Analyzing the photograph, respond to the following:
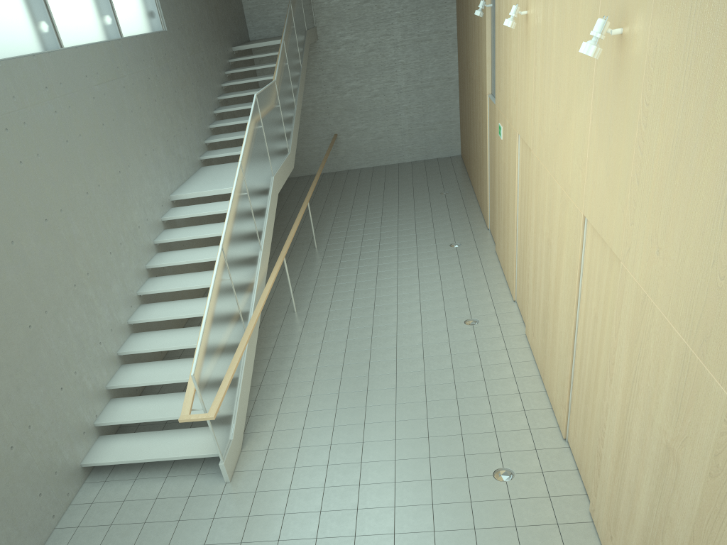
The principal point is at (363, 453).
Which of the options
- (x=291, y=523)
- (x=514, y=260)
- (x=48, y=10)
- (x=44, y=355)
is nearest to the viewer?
(x=291, y=523)

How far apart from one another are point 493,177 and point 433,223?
1.89m

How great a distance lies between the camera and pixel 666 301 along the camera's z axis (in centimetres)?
296

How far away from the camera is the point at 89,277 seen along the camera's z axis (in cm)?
643

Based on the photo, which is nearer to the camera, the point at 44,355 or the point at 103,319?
the point at 44,355

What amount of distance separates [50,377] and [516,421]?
446 cm

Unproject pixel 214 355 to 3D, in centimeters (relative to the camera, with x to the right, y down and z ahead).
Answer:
(-139, -90, 561)

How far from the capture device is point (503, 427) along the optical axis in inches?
231

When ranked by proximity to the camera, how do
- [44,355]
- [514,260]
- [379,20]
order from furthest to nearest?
[379,20] > [514,260] > [44,355]

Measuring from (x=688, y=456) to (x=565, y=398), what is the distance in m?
2.58

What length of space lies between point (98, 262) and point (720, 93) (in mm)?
6135

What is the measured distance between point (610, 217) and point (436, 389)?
3.02m

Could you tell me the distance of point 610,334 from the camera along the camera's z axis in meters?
4.00

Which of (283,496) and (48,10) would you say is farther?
(48,10)

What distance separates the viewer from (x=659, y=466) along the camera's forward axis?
3.21 meters

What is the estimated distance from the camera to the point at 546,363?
6122 millimetres

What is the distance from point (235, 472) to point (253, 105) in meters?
4.99

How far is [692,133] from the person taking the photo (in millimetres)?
2550

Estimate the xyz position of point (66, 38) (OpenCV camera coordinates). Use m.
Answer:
(-3.15, -4.40, 6.40)

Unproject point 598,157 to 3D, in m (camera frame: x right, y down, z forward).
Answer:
(1.51, -1.90, 3.87)

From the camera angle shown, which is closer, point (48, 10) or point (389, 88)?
point (48, 10)

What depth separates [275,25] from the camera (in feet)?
44.8

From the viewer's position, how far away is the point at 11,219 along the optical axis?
208 inches
